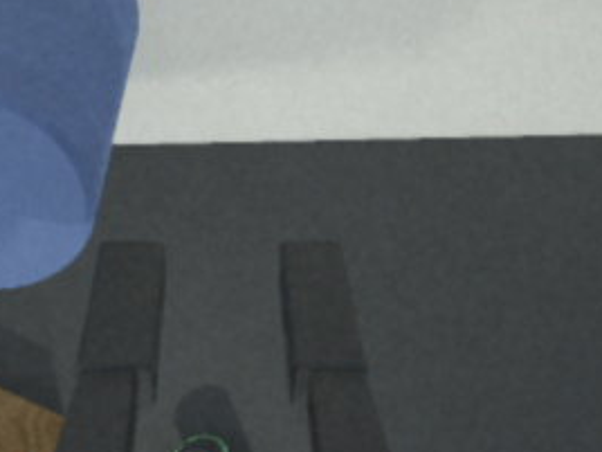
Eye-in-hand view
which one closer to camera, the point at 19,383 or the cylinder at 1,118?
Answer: cylinder at 1,118
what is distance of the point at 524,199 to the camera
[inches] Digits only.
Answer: 9.0
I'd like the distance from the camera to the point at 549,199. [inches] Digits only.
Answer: 9.0
